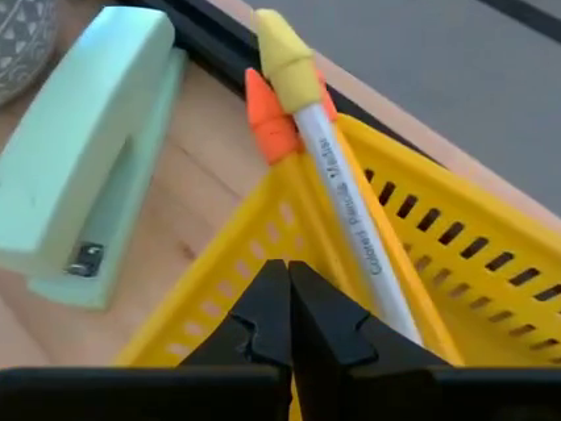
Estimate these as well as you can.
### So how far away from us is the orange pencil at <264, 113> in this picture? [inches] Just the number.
4

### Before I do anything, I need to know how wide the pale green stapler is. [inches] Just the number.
2

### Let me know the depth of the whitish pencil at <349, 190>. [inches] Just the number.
4

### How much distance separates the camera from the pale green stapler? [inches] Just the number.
5

